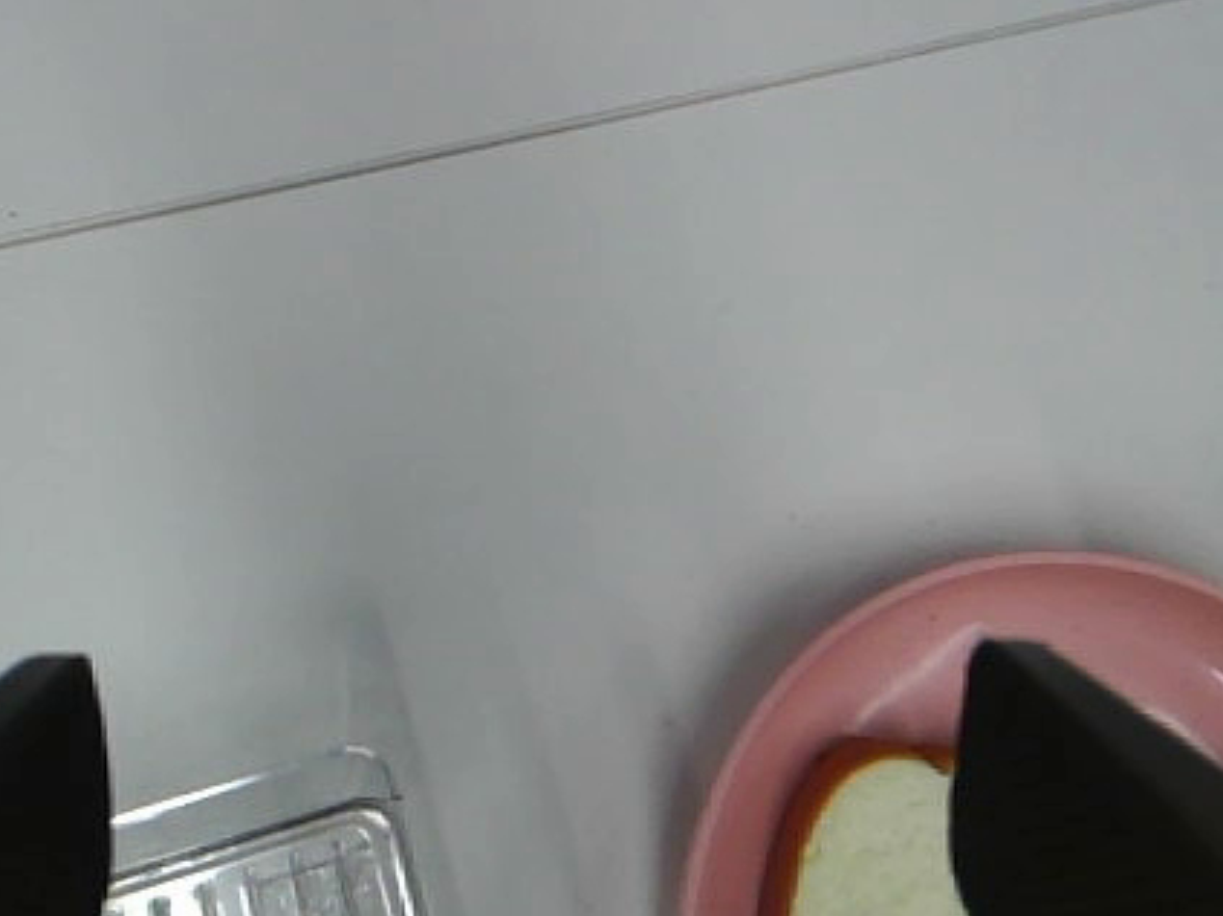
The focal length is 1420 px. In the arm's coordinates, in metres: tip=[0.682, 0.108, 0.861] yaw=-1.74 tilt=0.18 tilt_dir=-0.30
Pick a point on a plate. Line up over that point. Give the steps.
Plate: at (1189, 651)
Going straight down, the gripper lands at: (489, 346)
Offset right in the image ≈ 0.156 m
Offset up in the image ≈ -0.063 m
Image right, in the arm's axes = (cos(yaw), sin(yaw)) = (cos(-1.74), sin(-1.74)) = (-0.168, -0.986)
Image up, in the arm's axes = (-sin(yaw), cos(yaw)) = (0.986, -0.168)
Move = offset right × image right + offset up × image up = 0.156 × (-0.168, -0.986) + (-0.063) × (0.986, -0.168) = (-0.088, -0.143) m
Goal = tip + move = (0.682, 0.108) + (-0.088, -0.143) = (0.594, -0.035) m
Distance to move = √((-0.088)² + (-0.143)²) = 0.168 m
Lined up before the move (within 0.02 m)? 0.168 ≥ 0.02, so no
